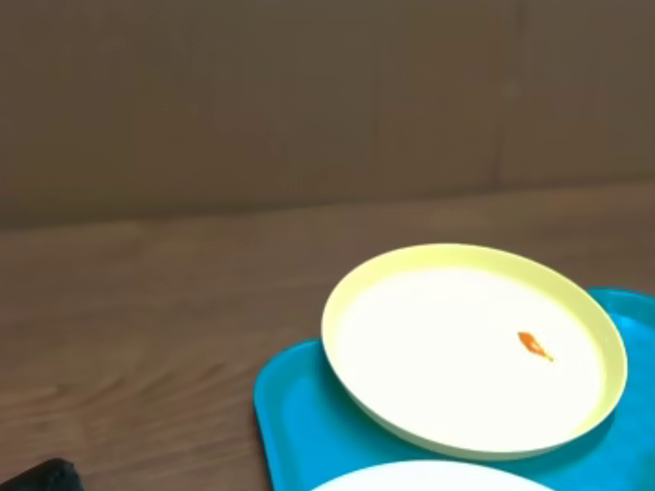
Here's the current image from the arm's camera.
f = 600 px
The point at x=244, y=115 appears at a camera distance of 584mm.
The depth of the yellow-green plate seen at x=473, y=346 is 379mm.
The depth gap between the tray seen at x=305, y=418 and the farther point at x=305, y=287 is 143mm.
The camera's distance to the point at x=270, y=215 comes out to 615mm.
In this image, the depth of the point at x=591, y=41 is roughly 605mm.
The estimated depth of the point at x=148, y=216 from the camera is 615mm.
